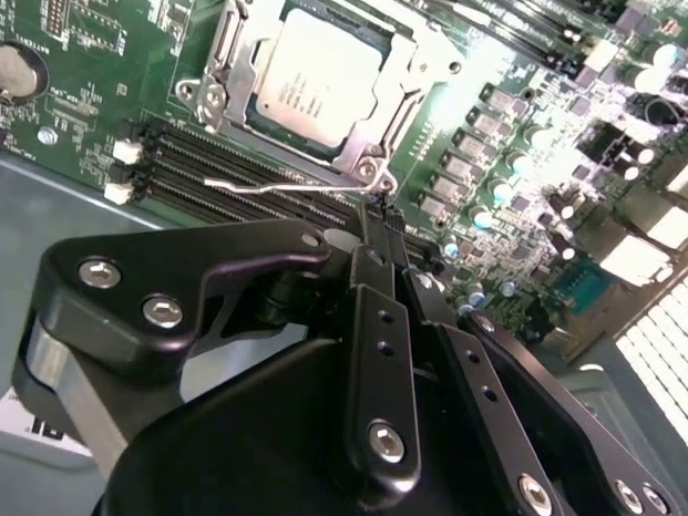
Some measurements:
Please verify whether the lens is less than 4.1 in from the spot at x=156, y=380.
Yes.
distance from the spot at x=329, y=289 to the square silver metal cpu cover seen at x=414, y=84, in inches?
Approximately 4.0 in.
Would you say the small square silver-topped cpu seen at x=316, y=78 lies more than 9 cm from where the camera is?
Yes.
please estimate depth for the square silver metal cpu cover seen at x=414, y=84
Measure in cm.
Looks like 17.2 cm.
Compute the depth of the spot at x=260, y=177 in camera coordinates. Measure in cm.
Roughly 19.8 cm from the viewpoint.
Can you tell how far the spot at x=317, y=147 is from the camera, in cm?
I'd estimate 18.7 cm.
